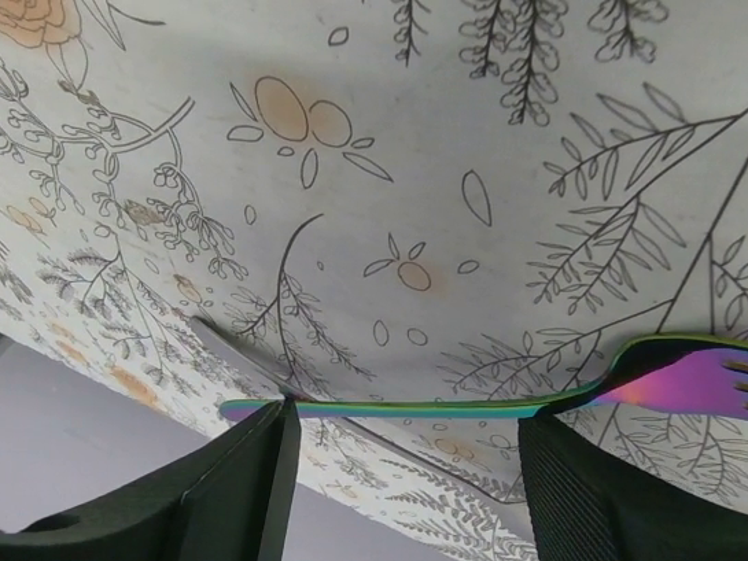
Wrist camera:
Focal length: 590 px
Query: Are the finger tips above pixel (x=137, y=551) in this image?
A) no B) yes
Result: B) yes
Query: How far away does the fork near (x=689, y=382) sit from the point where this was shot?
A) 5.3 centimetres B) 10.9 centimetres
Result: B) 10.9 centimetres
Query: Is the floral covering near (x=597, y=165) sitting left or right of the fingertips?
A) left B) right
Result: B) right
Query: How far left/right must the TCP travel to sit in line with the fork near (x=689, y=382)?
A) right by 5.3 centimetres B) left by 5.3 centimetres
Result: A) right by 5.3 centimetres
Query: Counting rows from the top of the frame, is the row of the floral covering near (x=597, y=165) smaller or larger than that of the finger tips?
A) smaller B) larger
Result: A) smaller
